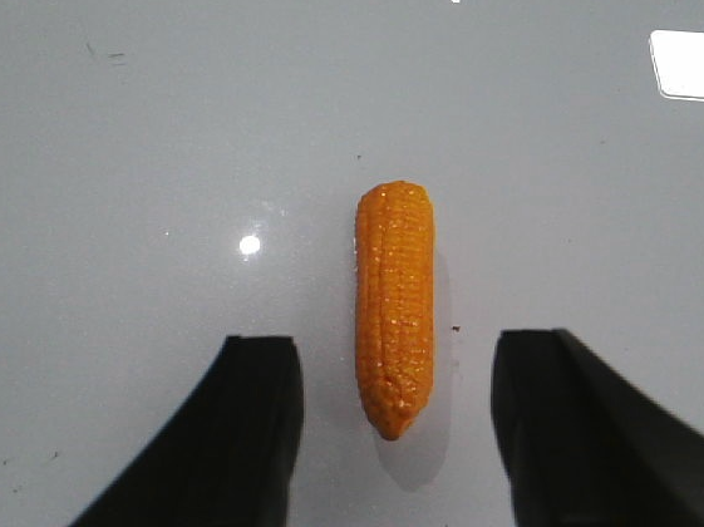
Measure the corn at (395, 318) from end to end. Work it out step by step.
Physical size ~ 13.2 cm
Edge pixels: (395, 182), (395, 438)
Size in the image = 438 - 182 = 256 px
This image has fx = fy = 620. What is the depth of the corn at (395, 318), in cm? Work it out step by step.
Distance = focal length * physical size / size in the image = 620 * 13.2 / 256 = 32.0 cm
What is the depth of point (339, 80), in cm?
44.4
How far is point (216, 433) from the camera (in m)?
0.09
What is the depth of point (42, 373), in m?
0.32
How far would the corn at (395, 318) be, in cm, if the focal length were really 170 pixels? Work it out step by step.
Distance = focal length * physical size / size in the image = 170 * 13.2 / 256 = 8.8 cm
